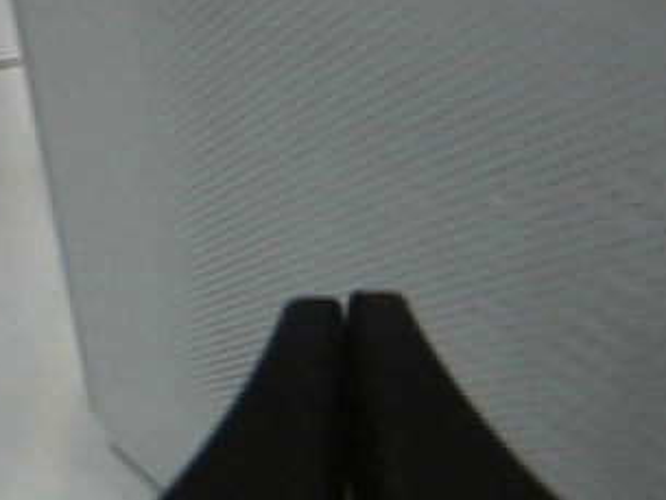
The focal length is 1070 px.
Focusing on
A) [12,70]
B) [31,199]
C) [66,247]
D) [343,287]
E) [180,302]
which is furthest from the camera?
[12,70]

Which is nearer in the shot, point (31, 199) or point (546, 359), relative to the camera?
point (546, 359)

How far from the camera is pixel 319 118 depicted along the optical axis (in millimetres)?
188

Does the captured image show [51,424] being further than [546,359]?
Yes

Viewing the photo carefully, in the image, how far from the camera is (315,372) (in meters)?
0.100

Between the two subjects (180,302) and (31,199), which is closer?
(180,302)

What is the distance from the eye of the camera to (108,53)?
228 millimetres

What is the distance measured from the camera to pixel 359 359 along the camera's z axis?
0.338 ft

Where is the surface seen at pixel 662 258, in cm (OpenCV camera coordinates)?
(4.4, 0.1, 14.6)

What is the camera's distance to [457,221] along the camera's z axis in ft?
0.565

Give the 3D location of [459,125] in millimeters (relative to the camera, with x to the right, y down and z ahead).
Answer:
(19, -19, 162)

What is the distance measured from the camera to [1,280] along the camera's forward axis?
40.9 centimetres

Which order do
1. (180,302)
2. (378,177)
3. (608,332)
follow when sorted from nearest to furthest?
(608,332) → (378,177) → (180,302)

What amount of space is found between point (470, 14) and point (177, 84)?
3.19 inches

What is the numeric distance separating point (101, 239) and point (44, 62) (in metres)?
0.048

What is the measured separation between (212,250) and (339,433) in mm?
140

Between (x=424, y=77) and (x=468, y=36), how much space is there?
1.2 cm

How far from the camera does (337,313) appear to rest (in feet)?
0.379

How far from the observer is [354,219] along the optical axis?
19.2 centimetres

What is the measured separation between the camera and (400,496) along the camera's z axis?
0.266ft

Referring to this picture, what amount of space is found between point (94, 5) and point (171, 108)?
0.089 feet

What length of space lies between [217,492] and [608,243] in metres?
0.086

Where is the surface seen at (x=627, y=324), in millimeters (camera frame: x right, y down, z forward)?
(42, 11, 156)
